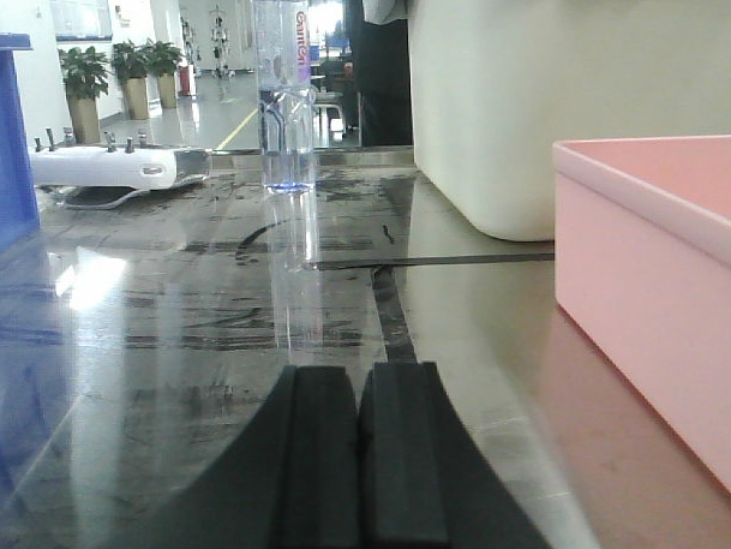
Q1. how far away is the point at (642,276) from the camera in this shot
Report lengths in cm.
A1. Close to 26.4 cm.

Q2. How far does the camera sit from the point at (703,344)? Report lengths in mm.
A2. 226 mm.

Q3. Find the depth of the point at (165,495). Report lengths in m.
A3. Approximately 0.216 m.

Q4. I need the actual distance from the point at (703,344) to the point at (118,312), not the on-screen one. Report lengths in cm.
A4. Best guess: 30.7 cm.

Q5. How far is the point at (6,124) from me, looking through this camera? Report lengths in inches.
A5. 17.9 in or so.

